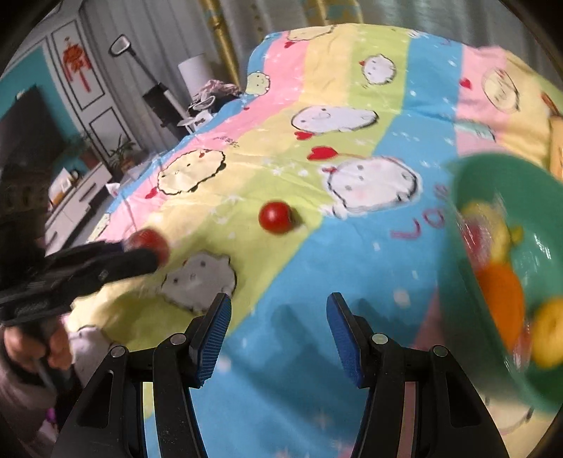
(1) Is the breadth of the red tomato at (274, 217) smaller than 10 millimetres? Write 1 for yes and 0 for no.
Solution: 0
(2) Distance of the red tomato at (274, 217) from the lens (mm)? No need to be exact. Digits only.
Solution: 196
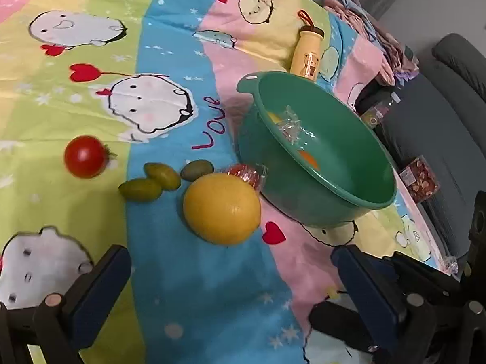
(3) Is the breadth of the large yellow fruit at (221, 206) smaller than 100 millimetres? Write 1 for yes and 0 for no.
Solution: 1
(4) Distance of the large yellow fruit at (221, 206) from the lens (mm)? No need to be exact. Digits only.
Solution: 165
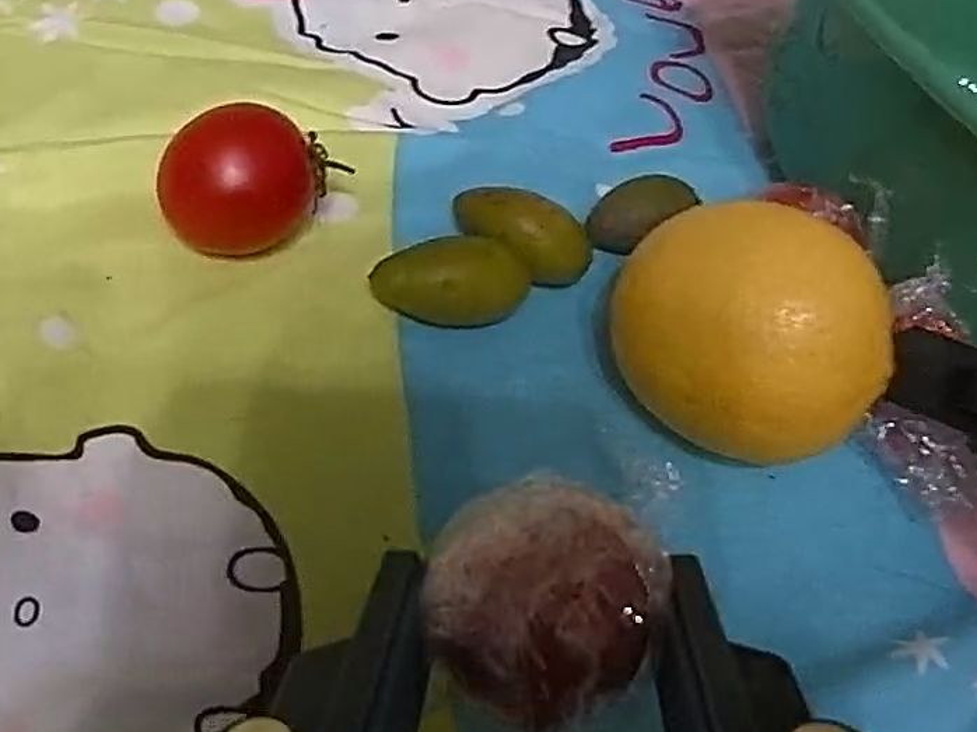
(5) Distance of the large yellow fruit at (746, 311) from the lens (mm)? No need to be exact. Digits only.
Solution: 155
